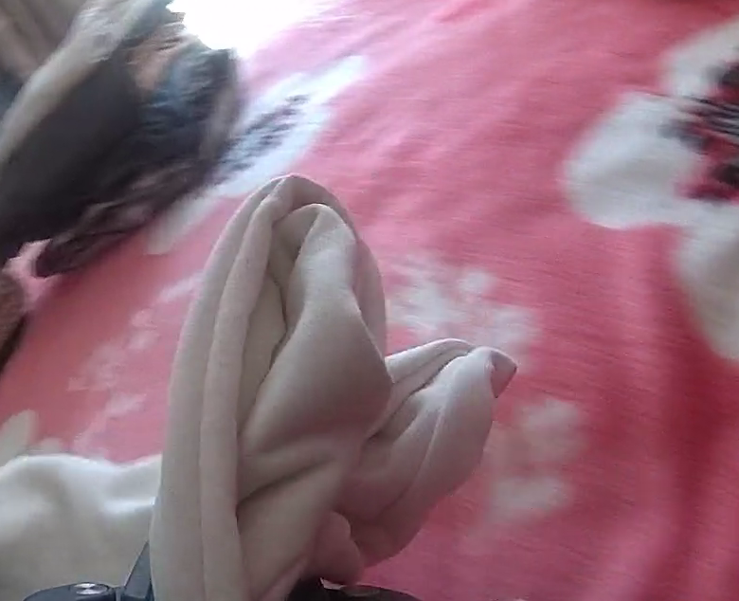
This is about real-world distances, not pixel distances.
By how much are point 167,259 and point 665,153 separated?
0.392 m

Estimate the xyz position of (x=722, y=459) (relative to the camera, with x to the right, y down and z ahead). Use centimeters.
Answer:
(10.3, 4.1, 18.3)

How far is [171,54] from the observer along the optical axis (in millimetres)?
640

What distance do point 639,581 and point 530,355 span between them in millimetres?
98

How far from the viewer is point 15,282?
2.201 ft

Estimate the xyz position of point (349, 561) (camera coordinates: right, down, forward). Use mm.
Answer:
(-2, 42, 111)

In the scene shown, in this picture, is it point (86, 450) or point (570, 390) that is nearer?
point (570, 390)

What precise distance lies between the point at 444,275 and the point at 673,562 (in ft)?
0.571

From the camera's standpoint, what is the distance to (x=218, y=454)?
0.315 feet

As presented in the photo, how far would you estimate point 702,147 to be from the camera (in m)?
0.275

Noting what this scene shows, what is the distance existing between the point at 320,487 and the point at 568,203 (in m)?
0.230

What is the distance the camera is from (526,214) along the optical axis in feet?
1.031

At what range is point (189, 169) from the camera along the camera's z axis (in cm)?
65.9

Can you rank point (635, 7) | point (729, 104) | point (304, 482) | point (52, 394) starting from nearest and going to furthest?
point (304, 482) < point (729, 104) < point (635, 7) < point (52, 394)

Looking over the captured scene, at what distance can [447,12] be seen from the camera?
22.17 inches

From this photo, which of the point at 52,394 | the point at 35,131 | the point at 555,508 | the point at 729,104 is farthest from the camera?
the point at 35,131

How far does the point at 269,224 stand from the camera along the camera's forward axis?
4.67 inches

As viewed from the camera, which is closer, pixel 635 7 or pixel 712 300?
pixel 712 300

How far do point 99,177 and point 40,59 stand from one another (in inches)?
60.55

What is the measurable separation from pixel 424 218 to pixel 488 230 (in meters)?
0.047

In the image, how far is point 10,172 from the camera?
2.218 ft

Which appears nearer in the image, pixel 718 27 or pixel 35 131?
pixel 718 27

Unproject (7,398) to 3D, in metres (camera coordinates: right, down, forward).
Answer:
(-0.321, 0.084, 0.574)
